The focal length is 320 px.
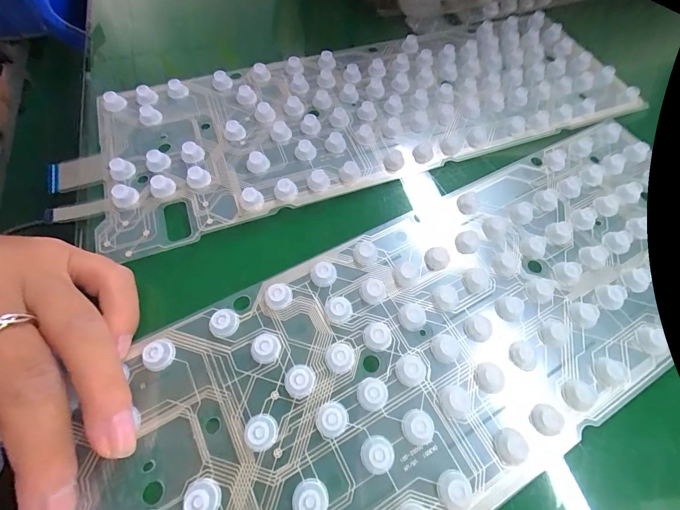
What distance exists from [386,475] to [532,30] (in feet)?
1.026

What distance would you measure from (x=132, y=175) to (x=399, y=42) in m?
0.198

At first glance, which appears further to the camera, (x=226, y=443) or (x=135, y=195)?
(x=135, y=195)

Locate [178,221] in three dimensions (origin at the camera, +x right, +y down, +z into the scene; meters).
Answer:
(-0.082, -0.017, 0.165)

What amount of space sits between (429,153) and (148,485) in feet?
0.654

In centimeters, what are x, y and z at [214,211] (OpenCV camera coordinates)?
(-6.5, -2.3, 16.8)

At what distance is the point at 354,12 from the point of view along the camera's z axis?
27.8 cm

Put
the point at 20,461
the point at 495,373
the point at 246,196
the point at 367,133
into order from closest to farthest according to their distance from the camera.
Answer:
the point at 20,461
the point at 495,373
the point at 246,196
the point at 367,133

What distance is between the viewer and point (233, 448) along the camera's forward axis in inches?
4.80

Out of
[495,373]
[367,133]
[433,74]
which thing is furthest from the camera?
[433,74]

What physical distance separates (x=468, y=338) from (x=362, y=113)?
141mm

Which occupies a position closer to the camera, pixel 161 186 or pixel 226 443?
pixel 226 443

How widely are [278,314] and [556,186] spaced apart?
0.166m

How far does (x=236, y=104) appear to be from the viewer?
0.202 m

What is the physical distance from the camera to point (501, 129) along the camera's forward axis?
0.200 meters

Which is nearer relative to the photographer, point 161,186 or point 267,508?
point 267,508

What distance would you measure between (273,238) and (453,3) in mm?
233

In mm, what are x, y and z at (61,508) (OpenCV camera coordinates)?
(-90, 81, 105)

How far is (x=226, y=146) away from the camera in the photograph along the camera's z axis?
7.36 inches

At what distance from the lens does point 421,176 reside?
18.2 cm

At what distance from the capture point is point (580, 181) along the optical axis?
0.596ft

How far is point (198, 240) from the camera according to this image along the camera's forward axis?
0.161 meters

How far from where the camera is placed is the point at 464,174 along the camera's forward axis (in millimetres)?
184
